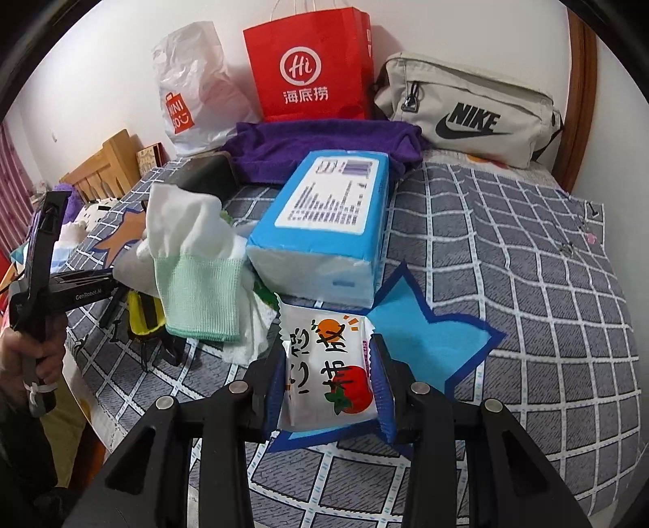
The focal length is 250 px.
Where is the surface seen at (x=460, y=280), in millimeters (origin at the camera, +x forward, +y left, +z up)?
(182, -105, -3)

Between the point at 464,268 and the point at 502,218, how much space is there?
0.12m

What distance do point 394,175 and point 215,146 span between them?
43.4cm

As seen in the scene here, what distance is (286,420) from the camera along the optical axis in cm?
9.7

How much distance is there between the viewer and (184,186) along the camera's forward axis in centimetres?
24.3

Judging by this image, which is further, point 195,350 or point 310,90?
point 310,90

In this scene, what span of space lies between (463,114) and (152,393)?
0.55 metres

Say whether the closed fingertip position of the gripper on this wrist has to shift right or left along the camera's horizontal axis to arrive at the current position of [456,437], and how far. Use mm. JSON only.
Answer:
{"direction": "right", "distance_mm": 40}

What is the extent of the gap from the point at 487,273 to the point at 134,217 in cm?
52.1

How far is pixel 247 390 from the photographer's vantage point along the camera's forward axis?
0.07 metres

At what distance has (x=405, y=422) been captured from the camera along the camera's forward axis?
0.06 metres

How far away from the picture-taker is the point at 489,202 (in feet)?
0.87

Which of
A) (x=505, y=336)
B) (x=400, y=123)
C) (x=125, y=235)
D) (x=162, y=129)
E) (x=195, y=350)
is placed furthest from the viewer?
(x=162, y=129)

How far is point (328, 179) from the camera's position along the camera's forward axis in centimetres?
20.4

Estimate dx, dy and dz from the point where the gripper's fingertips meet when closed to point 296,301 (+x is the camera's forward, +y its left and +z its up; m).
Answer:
(0.065, 0.027, 0.017)

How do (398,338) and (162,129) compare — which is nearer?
(398,338)

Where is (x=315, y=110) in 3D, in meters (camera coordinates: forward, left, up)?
(0.411, 0.028, 0.326)

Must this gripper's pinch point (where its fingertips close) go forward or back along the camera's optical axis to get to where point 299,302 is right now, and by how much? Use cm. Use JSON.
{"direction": "forward", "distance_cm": 6.4}

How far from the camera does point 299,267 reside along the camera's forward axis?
167 millimetres

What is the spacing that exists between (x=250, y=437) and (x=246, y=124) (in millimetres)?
539

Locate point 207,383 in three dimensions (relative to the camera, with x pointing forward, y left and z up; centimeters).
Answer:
(15.7, 9.1, -7.9)

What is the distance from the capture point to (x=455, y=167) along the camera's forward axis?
12.47 inches

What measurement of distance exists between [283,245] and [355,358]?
0.278 ft

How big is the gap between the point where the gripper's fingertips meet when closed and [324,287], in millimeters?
56

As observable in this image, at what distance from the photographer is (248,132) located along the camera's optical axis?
43.4cm

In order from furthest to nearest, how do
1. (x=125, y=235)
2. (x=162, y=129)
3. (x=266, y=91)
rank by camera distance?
(x=162, y=129)
(x=266, y=91)
(x=125, y=235)

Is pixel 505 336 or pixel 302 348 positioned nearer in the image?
pixel 302 348
